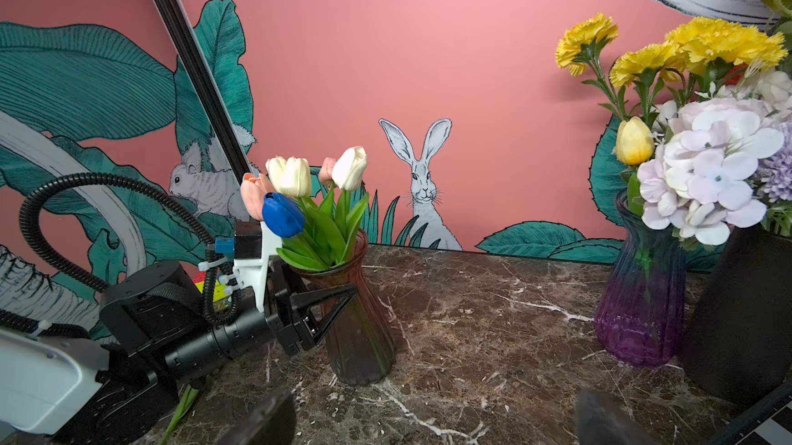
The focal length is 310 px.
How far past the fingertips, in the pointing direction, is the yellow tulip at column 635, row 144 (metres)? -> 0.253
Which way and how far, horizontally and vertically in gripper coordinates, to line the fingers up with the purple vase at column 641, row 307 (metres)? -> right 0.270, then down 0.175
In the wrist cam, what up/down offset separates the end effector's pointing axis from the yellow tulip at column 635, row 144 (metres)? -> up 0.021
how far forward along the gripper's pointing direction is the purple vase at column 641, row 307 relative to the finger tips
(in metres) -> 0.253
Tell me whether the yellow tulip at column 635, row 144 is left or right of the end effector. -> right
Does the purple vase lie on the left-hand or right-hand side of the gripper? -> right
